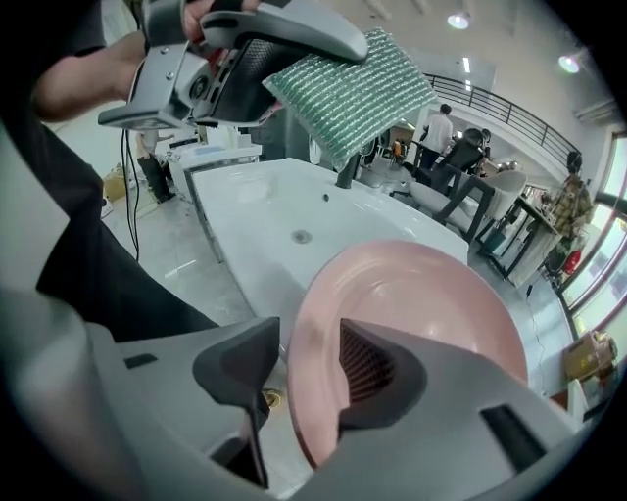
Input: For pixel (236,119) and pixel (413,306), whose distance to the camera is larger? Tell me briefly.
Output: When pixel (236,119) and pixel (413,306) are compared by camera distance, the farther is pixel (413,306).
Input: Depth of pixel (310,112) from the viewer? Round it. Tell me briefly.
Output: Pixel (310,112) has a depth from the camera of 8 centimeters.
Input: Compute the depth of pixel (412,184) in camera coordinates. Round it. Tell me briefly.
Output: The range from the camera to pixel (412,184) is 70 centimeters.
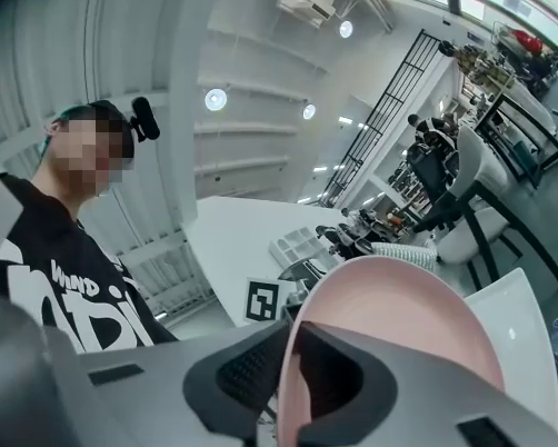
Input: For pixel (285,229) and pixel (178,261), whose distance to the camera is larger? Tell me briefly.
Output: When pixel (285,229) and pixel (178,261) are compared by camera distance, the farther is pixel (285,229).
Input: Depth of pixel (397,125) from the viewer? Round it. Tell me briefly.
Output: Pixel (397,125) has a depth from the camera of 365 centimeters.
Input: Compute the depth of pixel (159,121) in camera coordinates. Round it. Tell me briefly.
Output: The range from the camera to pixel (159,121) is 123 centimeters.
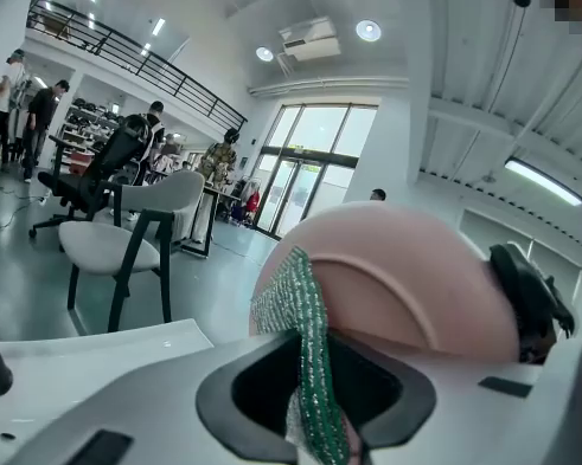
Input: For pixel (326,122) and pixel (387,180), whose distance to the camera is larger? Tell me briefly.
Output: When pixel (326,122) and pixel (387,180) are compared by camera distance, the farther is pixel (326,122).
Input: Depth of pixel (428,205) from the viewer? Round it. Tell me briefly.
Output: Pixel (428,205) has a depth from the camera of 278 centimeters.
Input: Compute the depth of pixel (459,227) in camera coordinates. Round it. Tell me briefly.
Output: The range from the camera to pixel (459,227) is 247 centimeters.
